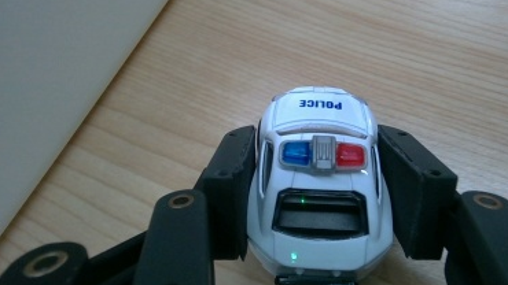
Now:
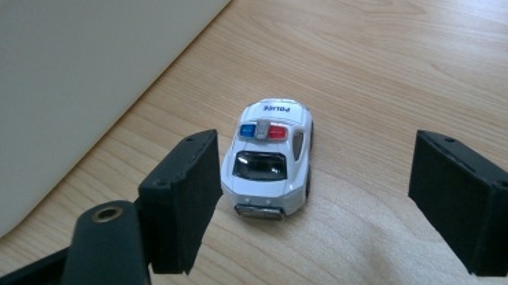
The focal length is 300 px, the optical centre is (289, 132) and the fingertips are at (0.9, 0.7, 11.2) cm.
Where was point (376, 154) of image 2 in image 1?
[458, 166]
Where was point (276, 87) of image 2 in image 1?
[293, 69]
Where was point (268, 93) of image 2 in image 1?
[282, 80]
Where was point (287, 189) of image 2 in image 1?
[370, 254]
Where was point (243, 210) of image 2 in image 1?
[289, 283]
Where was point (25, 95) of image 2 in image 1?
out of view
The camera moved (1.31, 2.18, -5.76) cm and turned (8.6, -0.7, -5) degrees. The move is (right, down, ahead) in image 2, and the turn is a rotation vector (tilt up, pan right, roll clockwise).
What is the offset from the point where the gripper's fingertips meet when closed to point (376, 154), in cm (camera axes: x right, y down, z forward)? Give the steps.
Same point in image 1: (458, 166)
Lens distortion: small
Corrected for the turn = (458, 166) rotated by (-8.6, 0.7, 5) degrees = (463, 229)
Shift in x = 463 - 376 = 87 px
Pixels from centre = 463 - 289 = 174 px
Depth = (focal length × move right - pixels from centre × move ahead) / shift = (300 × 1.31 - 174 × (-5.76)) / 87 = (393 - (-1002.24)) / 87 = 1395.24 / 87 = 16.0 cm
Right of the camera = (x - centre x) × depth / focal length = (376 - 289) × 16.0 / 300 = 4.6 cm
Down from the camera = (y - centre y) × depth / focal length = (154 - 132) × 16.0 / 300 = 1.2 cm
Offset = (right, down, depth) - fingertips = (4.6, 1.2, 16.0) - (0.9, 0.7, 11.2) = (3.7, 0.5, 4.8) cm
Would the fingertips close on that exact spot? no
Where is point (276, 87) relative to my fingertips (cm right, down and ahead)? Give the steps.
Same point in image 1: (293, 69)
Lens distortion: small
Corrected for the turn = (293, 69) rotated by (-8.6, 0.7, 5) degrees = (300, 116)
Shift in y = 116 - 87 = 29 px
Pixels from centre = 116 - 132 = -16 px
Depth = (focal length × move down - pixels from centre × move ahead) / shift = (300 × 2.18 - (-16) × (-5.76)) / 29 = (654 - 92.16) / 29 = 561.84 / 29 = 19.4 cm
Right of the camera = (x - centre x) × depth / focal length = (276 - 289) × 19.4 / 300 = -0.8 cm
Down from the camera = (y - centre y) × depth / focal length = (87 - 132) × 19.4 / 300 = -2.9 cm
Offset = (right, down, depth) - fingertips = (-0.8, -2.9, 19.4) - (0.9, 0.7, 11.2) = (-1.7, -3.6, 8.2) cm
Would the fingertips close on that exact spot? no
